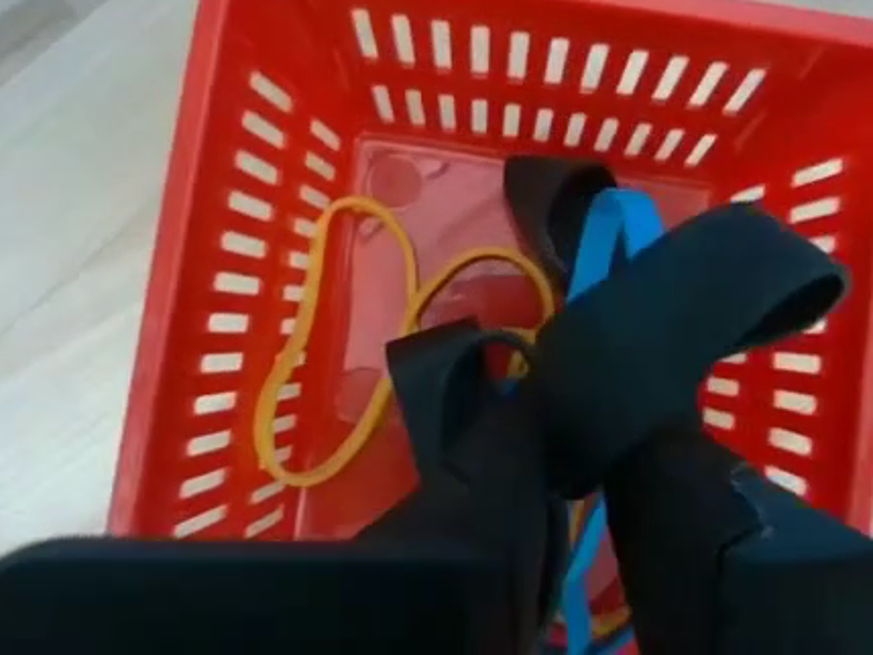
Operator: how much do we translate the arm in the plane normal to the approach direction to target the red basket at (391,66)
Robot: left 0.033 meters; up 0.054 meters
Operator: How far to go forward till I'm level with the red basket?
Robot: 0.038 meters
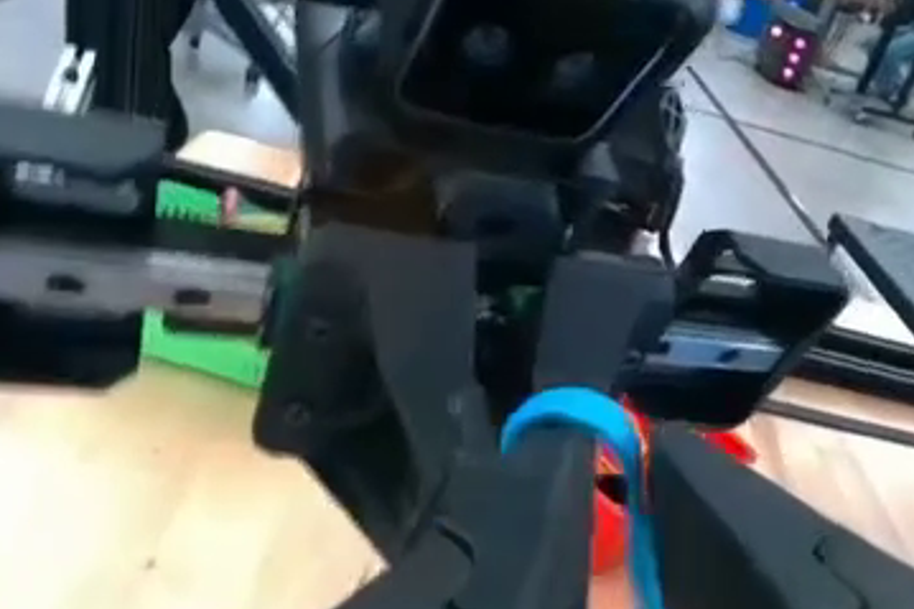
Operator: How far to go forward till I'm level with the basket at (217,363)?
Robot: 0.322 meters
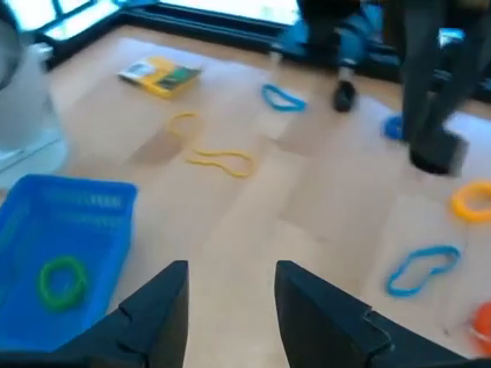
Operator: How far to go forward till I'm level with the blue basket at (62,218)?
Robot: 0.247 meters
